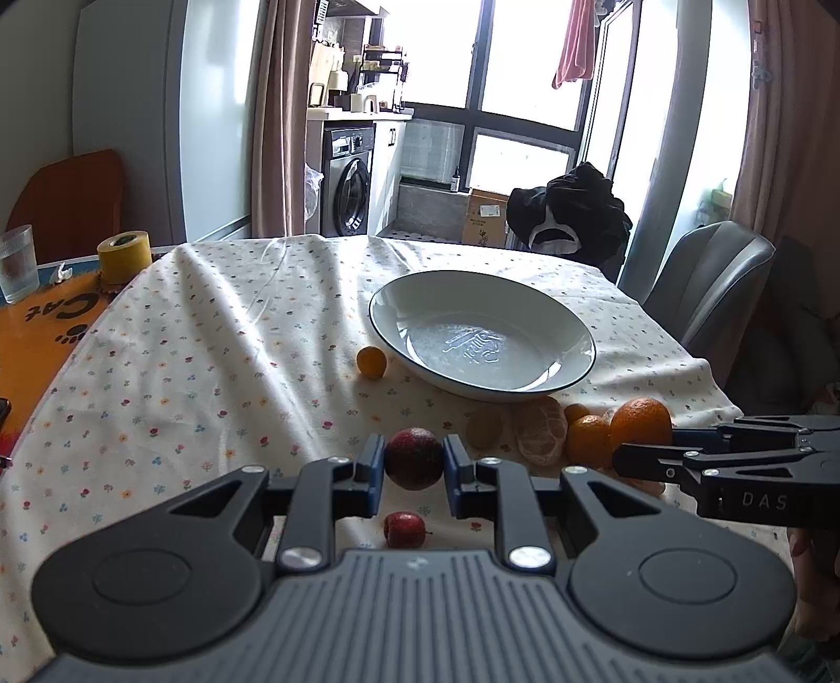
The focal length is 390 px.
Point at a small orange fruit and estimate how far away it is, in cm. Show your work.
Location: (371, 361)
Edges: (371, 346), (371, 379)
Size in the image = 379 − 346 = 33 px
Physical size ≈ 2.7 cm
Depth = focal length × physical size / size in the image = 390 × 2.7 / 33 = 31.9 cm
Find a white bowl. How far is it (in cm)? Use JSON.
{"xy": [485, 338], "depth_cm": 38.4}
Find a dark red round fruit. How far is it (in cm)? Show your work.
Location: (412, 451)
Edges: (413, 427), (413, 490)
Size in the image = 490 − 427 = 63 px
Physical size ≈ 2.3 cm
Depth = focal length × physical size / size in the image = 390 × 2.3 / 63 = 14.2 cm
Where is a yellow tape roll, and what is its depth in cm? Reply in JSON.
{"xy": [124, 255], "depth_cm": 39.9}
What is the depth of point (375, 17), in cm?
200.8
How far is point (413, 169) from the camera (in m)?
2.826
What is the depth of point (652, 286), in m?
1.242
